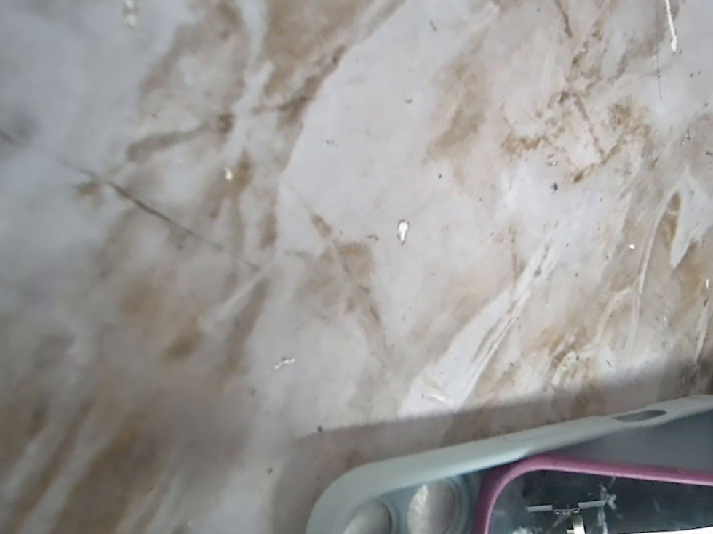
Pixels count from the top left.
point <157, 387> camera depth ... 0.09 meters
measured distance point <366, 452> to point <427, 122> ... 0.07 meters
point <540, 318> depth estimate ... 0.12 meters
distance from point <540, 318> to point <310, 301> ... 0.06 meters
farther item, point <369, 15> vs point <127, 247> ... point <369, 15>
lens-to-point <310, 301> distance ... 0.10 meters
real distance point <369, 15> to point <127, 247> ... 0.06 meters
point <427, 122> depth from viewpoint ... 0.11 meters
